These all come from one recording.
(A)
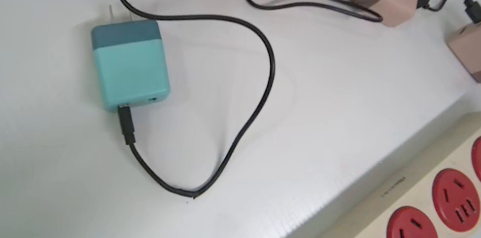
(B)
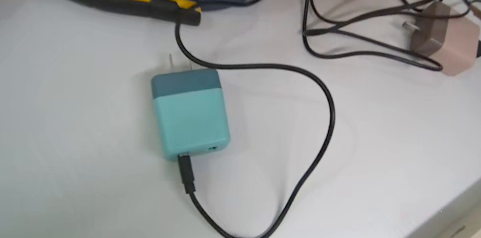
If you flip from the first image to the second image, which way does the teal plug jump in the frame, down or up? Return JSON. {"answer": "down"}
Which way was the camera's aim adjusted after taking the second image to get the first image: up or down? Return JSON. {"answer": "down"}
